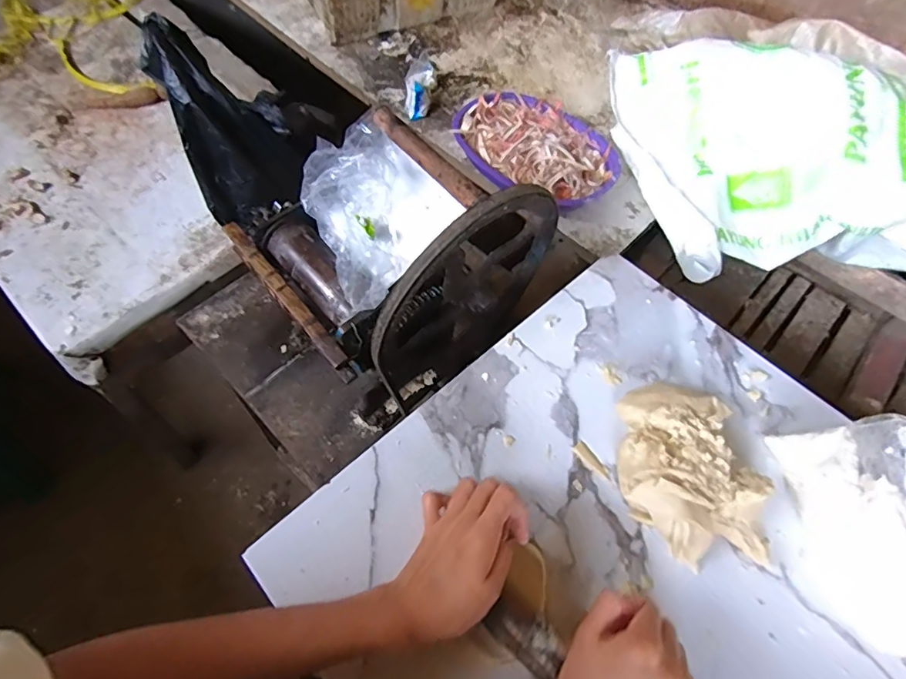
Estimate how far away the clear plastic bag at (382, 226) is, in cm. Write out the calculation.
Edge pixels: (308, 157), (415, 261)
Real size ~ 16.3 cm
Size in the image = sqrt((415 - 308)**2 + (261 - 157)**2) = 149 px
Focal length ~ 520 px
Depth = focal length * real size / size in the image = 520 * 16.3 / 149 = 56.9 cm
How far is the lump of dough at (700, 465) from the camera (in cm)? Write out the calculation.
Edge pixels: (693, 389), (693, 568)
Real size ~ 15.3 cm
Size in the image = 568 - 389 = 179 px
Depth = focal length * real size / size in the image = 520 * 15.3 / 179 = 44.4 cm
